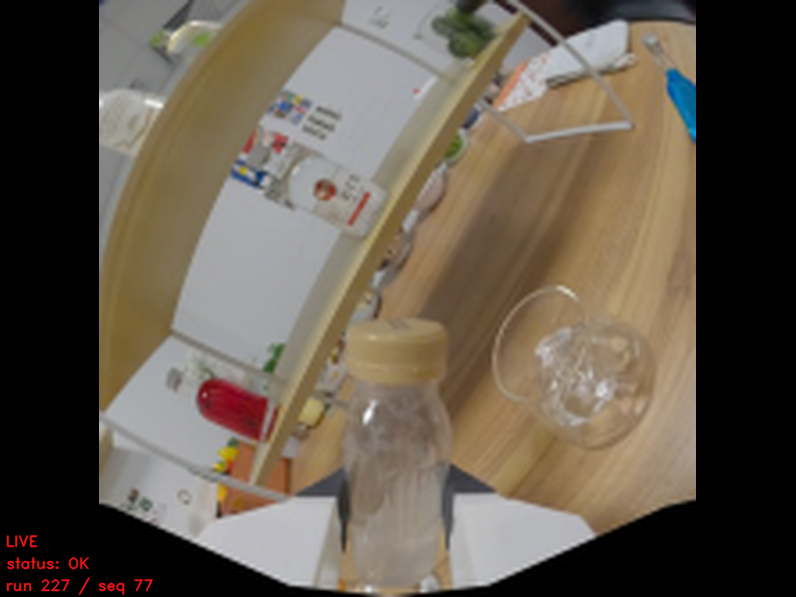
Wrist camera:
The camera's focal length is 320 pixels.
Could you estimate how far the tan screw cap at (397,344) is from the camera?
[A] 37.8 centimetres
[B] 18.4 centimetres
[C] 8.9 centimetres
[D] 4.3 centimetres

C

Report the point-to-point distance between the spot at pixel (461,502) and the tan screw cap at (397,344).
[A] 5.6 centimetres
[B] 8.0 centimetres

A

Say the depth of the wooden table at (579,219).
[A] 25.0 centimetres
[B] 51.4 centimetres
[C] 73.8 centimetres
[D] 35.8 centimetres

A

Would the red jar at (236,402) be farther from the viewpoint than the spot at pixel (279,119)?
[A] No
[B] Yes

A

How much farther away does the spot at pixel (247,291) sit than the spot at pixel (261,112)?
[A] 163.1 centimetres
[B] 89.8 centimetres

A

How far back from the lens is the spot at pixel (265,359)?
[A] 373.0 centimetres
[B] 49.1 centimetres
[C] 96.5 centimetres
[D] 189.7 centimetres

D

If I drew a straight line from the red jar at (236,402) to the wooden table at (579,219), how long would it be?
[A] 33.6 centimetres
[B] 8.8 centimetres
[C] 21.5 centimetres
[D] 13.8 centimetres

A

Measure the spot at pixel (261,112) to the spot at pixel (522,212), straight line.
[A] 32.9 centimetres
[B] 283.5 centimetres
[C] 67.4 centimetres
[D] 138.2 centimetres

A

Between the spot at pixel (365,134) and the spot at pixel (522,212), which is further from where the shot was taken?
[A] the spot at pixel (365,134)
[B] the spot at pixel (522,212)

A

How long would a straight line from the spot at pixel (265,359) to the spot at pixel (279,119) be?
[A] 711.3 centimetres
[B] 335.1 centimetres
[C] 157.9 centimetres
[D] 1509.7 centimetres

C

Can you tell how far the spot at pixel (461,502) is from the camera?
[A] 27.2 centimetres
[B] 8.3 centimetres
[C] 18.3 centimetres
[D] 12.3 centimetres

B

